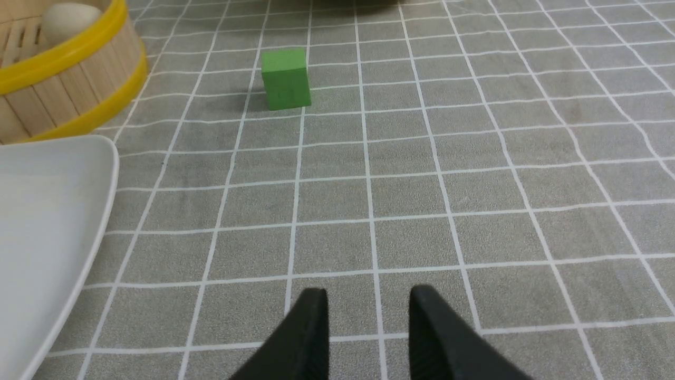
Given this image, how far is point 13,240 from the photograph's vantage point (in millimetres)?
294

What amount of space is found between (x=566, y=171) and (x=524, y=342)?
134mm

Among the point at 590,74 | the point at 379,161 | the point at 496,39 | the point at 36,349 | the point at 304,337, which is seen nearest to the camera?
the point at 304,337

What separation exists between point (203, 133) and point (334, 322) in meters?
0.204

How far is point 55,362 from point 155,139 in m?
0.187

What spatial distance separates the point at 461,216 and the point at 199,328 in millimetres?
164

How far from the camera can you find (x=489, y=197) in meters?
0.304

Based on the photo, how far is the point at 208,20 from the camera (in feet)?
1.750

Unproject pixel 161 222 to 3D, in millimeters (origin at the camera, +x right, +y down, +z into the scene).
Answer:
(-119, 16, 308)

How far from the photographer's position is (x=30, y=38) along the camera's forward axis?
448 mm

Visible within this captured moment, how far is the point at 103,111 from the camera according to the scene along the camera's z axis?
1.288ft

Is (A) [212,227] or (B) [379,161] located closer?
(A) [212,227]

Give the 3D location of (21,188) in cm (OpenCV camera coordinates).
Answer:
(-22.1, -0.7, 32.6)

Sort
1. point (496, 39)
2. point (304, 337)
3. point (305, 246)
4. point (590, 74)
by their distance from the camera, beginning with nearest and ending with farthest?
point (304, 337)
point (305, 246)
point (590, 74)
point (496, 39)

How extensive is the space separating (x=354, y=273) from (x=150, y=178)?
17.1cm

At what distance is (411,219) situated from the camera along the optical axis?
0.295 metres

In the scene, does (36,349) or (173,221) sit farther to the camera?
(173,221)

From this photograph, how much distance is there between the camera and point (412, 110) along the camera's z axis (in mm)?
381

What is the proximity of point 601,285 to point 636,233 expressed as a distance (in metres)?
0.046

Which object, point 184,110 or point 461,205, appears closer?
point 461,205

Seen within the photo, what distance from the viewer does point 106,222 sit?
28.4cm

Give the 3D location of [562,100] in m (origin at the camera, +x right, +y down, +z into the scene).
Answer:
(0.167, -0.077, 0.373)

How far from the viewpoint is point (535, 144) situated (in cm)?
33.8
